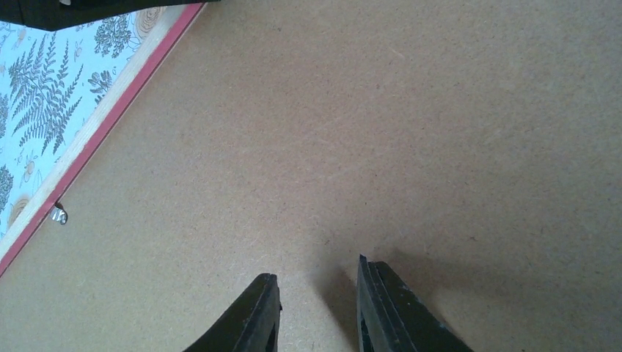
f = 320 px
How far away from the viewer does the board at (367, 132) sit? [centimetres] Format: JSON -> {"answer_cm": 11.6}
